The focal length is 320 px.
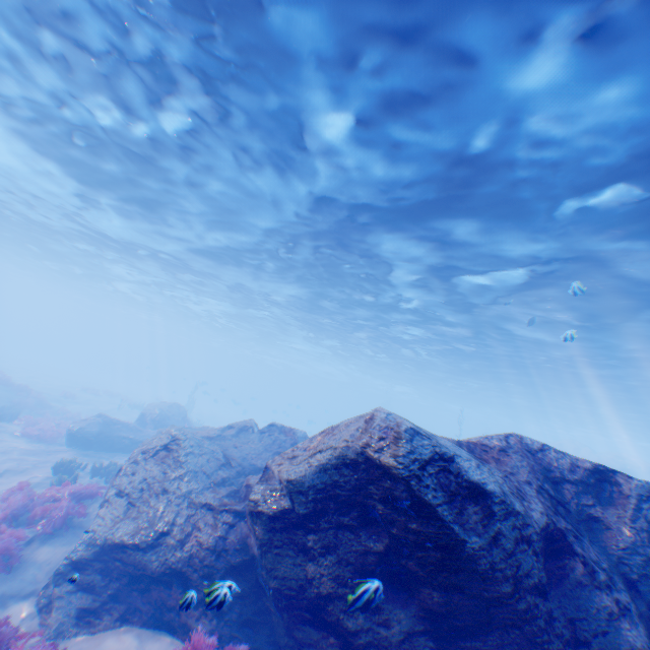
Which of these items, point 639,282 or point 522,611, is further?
point 639,282

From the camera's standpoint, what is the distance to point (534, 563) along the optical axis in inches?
156

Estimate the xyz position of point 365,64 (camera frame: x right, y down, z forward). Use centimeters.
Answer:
(92, -595, 743)

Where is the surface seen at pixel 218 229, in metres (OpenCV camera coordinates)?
(-5.73, -5.18, 17.55)

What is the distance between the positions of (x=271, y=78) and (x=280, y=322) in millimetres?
27444

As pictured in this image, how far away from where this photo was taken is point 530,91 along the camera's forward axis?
7027mm

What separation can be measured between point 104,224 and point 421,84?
872 inches

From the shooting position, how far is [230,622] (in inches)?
228

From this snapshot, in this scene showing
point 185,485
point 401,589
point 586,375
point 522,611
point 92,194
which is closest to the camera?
point 522,611

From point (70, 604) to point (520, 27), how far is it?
14.0m

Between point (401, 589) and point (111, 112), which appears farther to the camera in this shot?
point (111, 112)

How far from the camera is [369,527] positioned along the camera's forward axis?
4.66m

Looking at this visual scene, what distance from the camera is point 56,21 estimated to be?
853 centimetres

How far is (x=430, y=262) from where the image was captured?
1486cm

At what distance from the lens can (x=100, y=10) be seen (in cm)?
793

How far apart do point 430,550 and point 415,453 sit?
123 cm

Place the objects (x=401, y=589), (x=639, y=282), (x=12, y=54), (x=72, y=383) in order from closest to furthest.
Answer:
(x=401, y=589)
(x=12, y=54)
(x=639, y=282)
(x=72, y=383)

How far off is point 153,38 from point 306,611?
12726 mm

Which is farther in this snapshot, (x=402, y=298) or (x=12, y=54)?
(x=402, y=298)

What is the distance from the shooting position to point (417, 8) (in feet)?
20.3

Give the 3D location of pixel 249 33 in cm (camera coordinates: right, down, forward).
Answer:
(-174, -671, 747)

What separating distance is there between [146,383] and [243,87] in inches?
3158

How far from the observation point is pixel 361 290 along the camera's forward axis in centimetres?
2034
